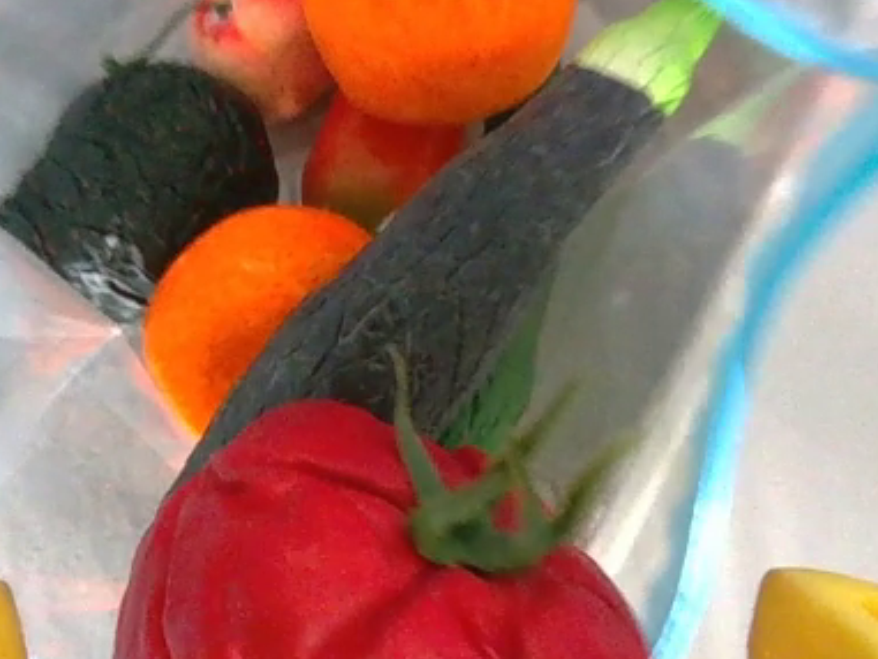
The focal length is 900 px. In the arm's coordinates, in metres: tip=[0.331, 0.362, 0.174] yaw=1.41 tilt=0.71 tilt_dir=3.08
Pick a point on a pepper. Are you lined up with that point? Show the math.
Pepper: at (376, 648)
Spot straight below the gripper: (398, 609)
Offset right in the image ≈ -0.002 m
Offset up in the image ≈ -0.003 m
Image right, in the arm's axes = (cos(yaw), sin(yaw)) = (cos(1.41), sin(1.41)) = (0.160, 0.987)
Image up, in the arm's axes = (-sin(yaw), cos(yaw)) = (-0.987, 0.160)
Move = offset right × image right + offset up × image up = -0.002 × (0.160, 0.987) + (-0.003) × (-0.987, 0.160) = (0.003, -0.002) m
Goal = tip + move = (0.331, 0.362) + (0.003, -0.002) = (0.334, 0.360) m
Distance to move = √(0.003² + (-0.002)²) = 0.004 m
Lined up (within 0.02 m)? 0.004 < 0.02, so yes
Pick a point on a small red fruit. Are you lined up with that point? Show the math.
Small red fruit: at (256, 38)
Spot straight below the gripper: (398, 609)
Offset right in the image ≈ -0.040 m
Offset up in the image ≈ 0.132 m
Image right, in the arm's axes = (cos(yaw), sin(yaw)) = (cos(1.41), sin(1.41)) = (0.160, 0.987)
Image up, in the arm's axes = (-sin(yaw), cos(yaw)) = (-0.987, 0.160)
Move = offset right × image right + offset up × image up = -0.040 × (0.160, 0.987) + 0.132 × (-0.987, 0.160) = (-0.137, -0.018) m
Goal = tip + move = (0.331, 0.362) + (-0.137, -0.018) = (0.194, 0.344) m
Distance to move = √((-0.137)² + (-0.018)²) = 0.138 m
Lined up (within 0.02 m)? 0.138 ≥ 0.02, so no
